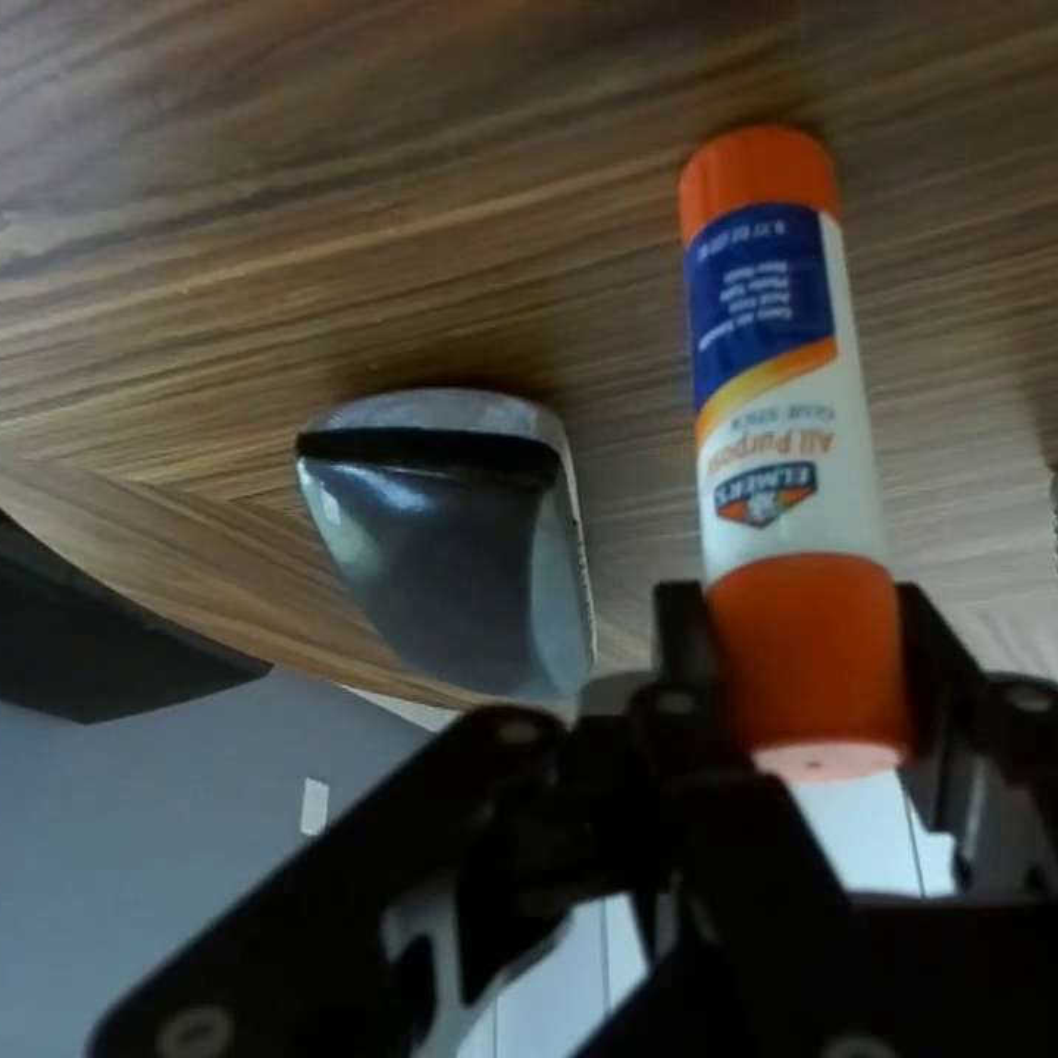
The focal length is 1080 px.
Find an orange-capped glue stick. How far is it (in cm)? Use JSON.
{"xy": [801, 592], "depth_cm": 14.8}
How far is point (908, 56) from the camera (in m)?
0.169
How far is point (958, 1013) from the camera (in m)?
0.083
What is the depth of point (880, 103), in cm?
17.7
